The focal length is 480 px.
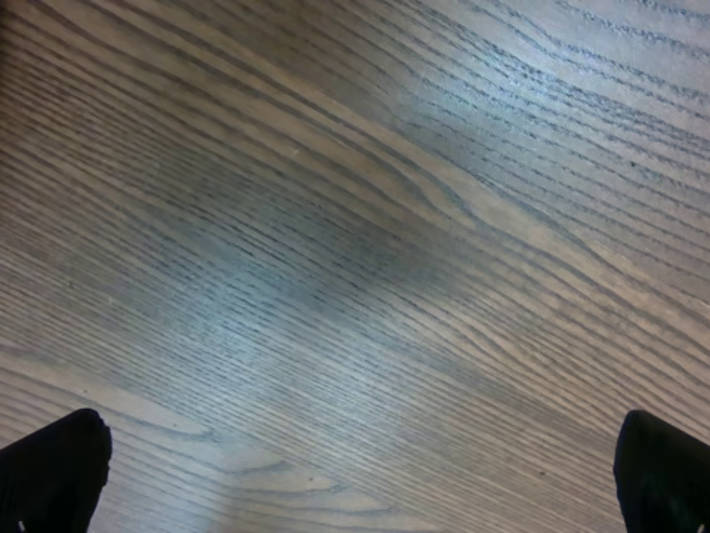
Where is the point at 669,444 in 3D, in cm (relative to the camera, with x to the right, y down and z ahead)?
(5.1, 2.9, 7.8)

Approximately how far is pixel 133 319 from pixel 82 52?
0.107m

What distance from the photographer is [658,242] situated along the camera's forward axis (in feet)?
0.611

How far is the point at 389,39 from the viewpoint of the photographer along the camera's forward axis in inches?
6.40

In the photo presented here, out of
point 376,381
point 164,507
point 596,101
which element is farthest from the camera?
point 164,507

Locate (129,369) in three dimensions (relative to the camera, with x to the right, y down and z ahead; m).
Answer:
(-0.104, 0.048, 0.221)

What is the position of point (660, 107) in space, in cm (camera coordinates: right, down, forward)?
(10.7, -5.6, 16.7)

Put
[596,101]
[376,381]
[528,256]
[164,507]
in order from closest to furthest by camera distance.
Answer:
[596,101], [528,256], [376,381], [164,507]

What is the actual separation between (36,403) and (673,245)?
0.294 m

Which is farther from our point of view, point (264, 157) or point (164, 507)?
point (164, 507)

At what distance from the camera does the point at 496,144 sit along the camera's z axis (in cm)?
17.5

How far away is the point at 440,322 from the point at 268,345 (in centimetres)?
7.6

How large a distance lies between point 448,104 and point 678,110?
0.264 feet

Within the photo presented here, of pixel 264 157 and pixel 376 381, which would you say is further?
pixel 376 381

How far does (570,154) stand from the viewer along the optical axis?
0.574ft

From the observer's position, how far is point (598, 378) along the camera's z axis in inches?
8.33

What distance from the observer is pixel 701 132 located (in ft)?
0.557

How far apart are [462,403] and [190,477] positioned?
14.4cm

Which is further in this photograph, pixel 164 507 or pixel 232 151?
pixel 164 507

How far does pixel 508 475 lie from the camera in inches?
9.29

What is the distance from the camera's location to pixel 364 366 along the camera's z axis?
21.5cm

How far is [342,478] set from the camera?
0.242 m

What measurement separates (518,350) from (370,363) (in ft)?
0.212
